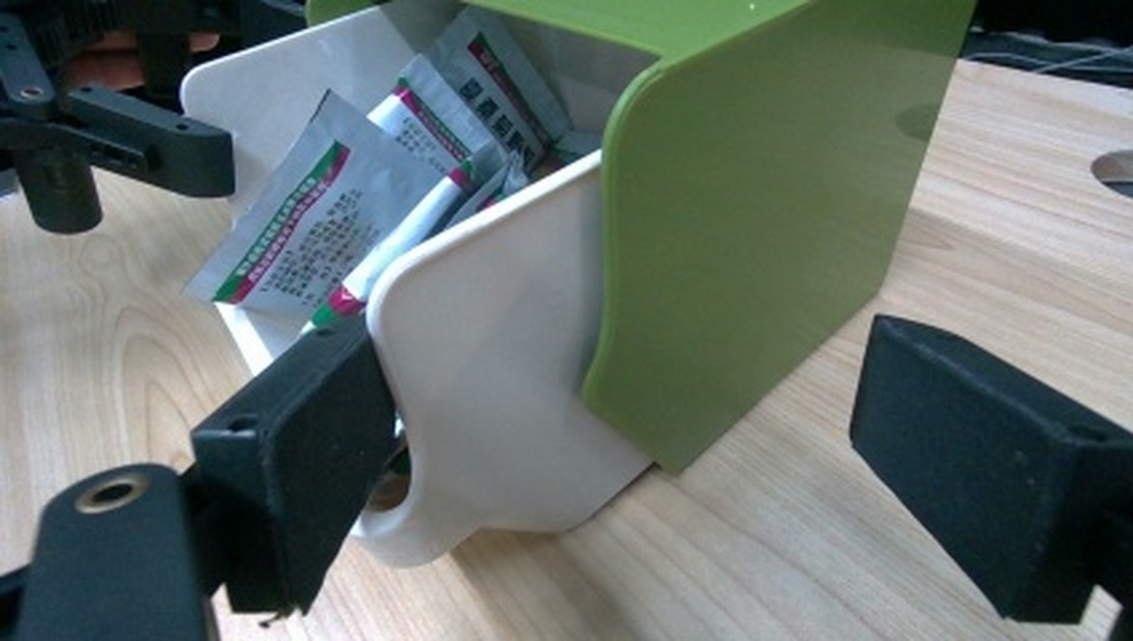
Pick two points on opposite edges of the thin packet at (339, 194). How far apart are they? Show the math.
Actual size ~ 6.3 cm
Edge pixels: (257, 308), (385, 133)
Size in the image = sqrt((385 - 257)**2 + (308 - 133)**2) = 217 px
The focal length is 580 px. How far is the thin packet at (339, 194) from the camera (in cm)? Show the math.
Distance = focal length * actual size / size in the image = 580 * 6.3 / 217 = 16.8 cm
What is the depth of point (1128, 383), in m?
0.185
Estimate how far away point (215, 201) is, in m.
0.356
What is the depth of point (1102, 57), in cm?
146.1
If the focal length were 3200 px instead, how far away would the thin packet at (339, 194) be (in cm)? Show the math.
Distance = focal length * actual size / size in the image = 3200 * 6.3 / 217 = 92.9 cm
